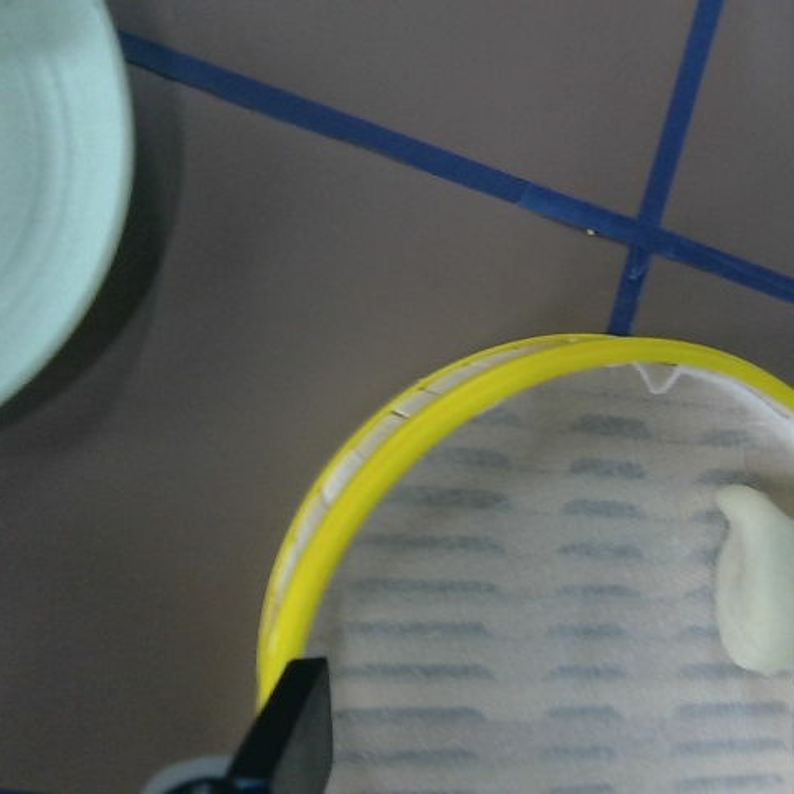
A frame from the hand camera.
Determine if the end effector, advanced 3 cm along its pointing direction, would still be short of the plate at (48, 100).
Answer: yes
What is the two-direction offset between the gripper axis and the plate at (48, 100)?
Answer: It needs 14.3 cm left and 13.7 cm up.
